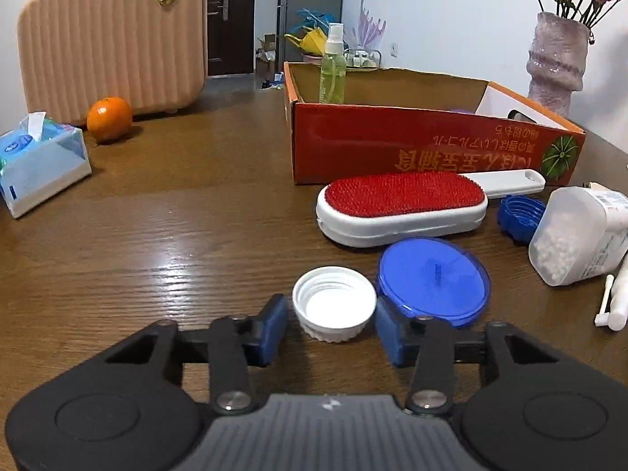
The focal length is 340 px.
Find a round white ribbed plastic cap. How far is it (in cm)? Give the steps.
Position in the image: (333, 300)
Edge pixels: (334, 266), (334, 342)
Apparent span = 342 - 266 = 76 px
True span: about 3.7 cm
Depth = focal length * true span / apparent span = 340 * 3.7 / 76 = 16.6 cm
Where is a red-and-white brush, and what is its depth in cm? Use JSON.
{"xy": [368, 211], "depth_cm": 20.6}
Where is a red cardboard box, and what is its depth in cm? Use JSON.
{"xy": [402, 120], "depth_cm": 25.5}
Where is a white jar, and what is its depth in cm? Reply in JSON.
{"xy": [584, 235], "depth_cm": 16.7}
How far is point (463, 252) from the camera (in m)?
0.196
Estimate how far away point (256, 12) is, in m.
3.852
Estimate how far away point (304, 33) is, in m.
2.488
